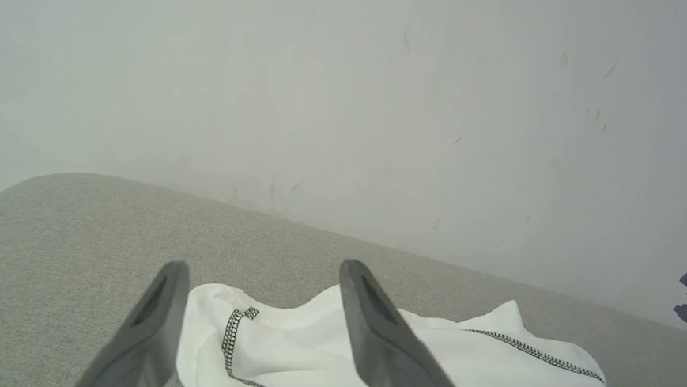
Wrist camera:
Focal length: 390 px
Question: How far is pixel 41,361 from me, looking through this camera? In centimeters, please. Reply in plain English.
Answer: 19.6 cm.

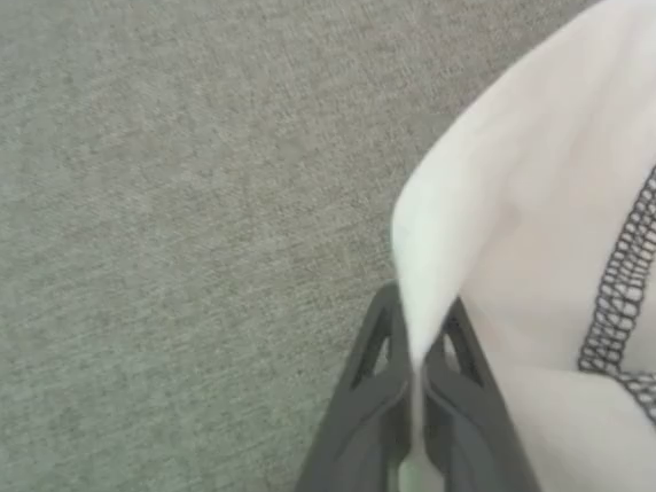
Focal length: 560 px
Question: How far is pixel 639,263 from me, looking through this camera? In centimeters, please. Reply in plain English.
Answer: 10.5 cm.

